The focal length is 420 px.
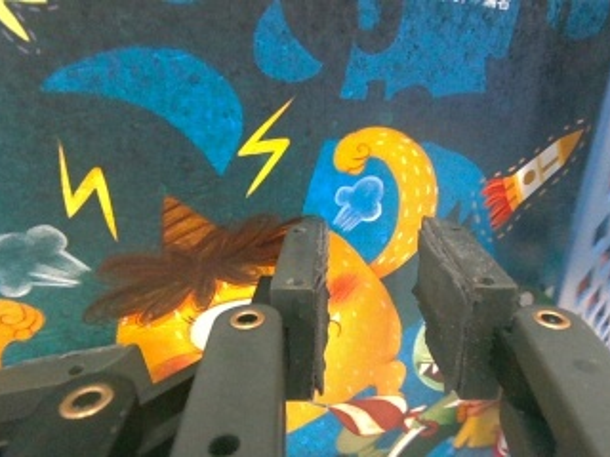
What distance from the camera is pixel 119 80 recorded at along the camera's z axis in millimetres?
99

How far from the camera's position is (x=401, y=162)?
12.8 centimetres

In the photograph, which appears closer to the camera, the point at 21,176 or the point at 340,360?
the point at 21,176

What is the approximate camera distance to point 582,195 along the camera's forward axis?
11.2cm

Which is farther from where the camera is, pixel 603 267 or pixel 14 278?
pixel 603 267

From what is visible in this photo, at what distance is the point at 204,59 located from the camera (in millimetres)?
102

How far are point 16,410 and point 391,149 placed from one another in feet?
0.383

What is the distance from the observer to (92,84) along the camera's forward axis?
98mm

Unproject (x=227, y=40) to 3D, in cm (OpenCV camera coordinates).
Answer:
(-1.8, -4.6, 10.2)

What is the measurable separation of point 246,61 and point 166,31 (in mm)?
19

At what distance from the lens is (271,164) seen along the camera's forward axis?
116 mm

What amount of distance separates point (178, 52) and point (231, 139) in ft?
0.078

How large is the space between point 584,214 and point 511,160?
3.0 cm

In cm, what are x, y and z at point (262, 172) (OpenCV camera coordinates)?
(-1.2, -1.6, 11.6)

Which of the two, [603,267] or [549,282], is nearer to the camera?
[549,282]

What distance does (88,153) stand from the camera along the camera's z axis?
0.103m

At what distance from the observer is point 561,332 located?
6.3 cm

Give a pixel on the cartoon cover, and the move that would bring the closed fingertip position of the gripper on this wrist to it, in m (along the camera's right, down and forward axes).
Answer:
(172, 143), offset (-0.051, -0.028, -0.005)
